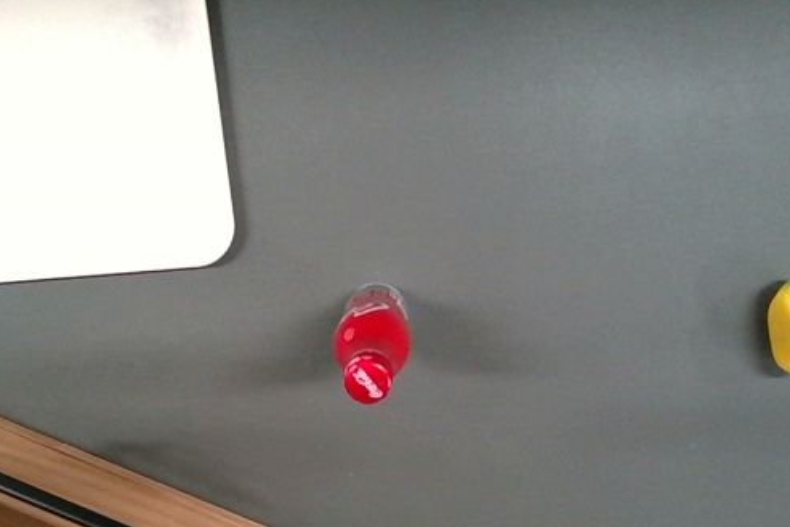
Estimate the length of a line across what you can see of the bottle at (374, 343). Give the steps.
Real size ≈ 5.0 cm
Opposite edges: (334, 343), (409, 343)
Apparent size = 409 - 334 = 75 px
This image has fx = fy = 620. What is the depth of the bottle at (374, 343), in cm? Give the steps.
Depth = focal length · real size / apparent size = 620 · 5.0 / 75 = 41.3 cm
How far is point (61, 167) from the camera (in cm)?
49.7
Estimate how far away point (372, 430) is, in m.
0.55
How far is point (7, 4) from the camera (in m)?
0.47
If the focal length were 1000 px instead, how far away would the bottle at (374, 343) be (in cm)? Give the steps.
Depth = focal length · real size / apparent size = 1000 · 5.0 / 75 = 66.7 cm
